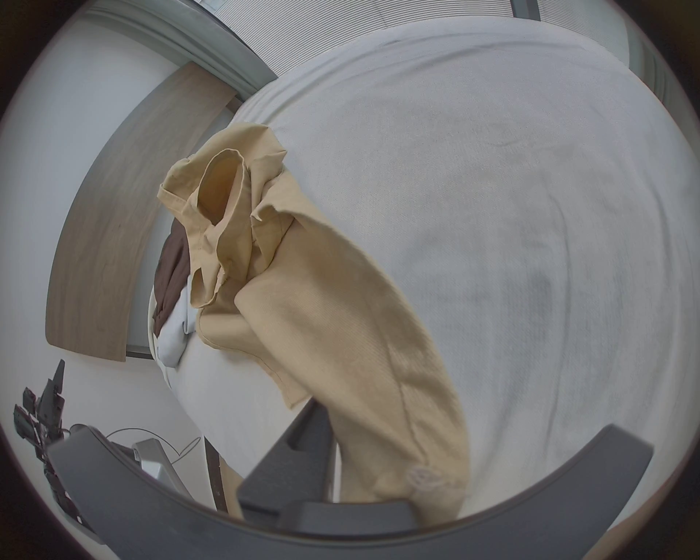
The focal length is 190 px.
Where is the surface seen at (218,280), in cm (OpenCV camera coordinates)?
(-13.0, 0.0, 16.6)

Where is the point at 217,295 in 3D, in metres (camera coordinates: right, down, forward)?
(-0.130, 0.014, 0.162)

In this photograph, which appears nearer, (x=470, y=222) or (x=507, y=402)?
(x=507, y=402)

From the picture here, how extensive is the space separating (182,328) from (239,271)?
251 millimetres

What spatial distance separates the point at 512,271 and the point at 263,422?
27.7cm

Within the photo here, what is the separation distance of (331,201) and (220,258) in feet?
0.42

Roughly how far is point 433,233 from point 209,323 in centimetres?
22.3

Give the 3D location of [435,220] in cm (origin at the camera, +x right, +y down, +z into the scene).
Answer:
(7.0, -4.9, 14.2)

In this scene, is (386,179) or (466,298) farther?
(386,179)

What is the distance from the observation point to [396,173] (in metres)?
0.17

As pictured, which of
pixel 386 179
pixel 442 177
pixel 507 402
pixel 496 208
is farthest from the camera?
pixel 386 179

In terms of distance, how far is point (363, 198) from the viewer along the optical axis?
0.18 metres

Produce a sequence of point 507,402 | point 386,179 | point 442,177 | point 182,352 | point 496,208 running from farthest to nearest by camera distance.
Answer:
point 182,352 > point 386,179 > point 442,177 > point 496,208 > point 507,402

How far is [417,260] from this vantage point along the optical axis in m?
0.14

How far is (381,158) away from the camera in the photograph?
0.18 meters

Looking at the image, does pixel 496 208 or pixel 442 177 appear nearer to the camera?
pixel 496 208

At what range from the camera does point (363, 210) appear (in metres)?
0.18

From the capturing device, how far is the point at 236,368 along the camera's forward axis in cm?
21.2

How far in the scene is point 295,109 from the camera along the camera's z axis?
13.20 inches

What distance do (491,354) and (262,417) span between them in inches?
9.12

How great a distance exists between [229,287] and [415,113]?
0.29m

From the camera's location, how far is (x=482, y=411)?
9.4cm

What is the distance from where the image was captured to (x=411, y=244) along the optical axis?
147mm
